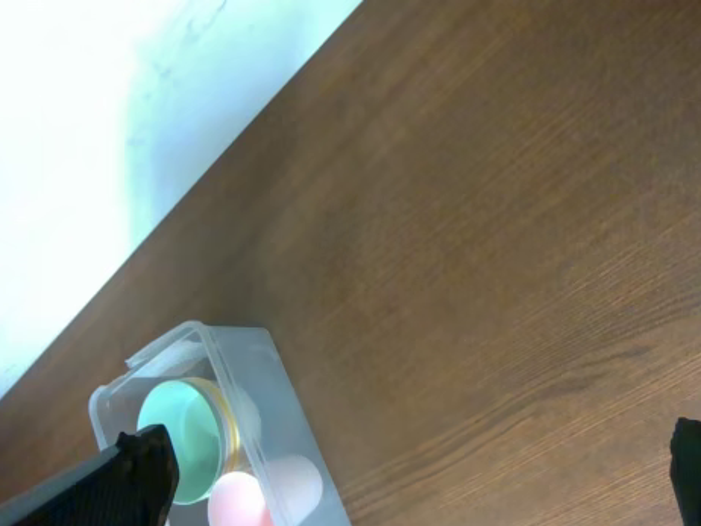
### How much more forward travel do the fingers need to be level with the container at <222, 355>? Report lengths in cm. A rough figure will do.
30

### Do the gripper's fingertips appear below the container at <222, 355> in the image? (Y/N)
Y

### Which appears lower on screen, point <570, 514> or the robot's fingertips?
point <570, 514>

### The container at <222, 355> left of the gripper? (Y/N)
Y

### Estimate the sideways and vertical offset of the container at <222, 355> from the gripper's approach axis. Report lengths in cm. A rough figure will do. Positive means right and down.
(-17, 18)

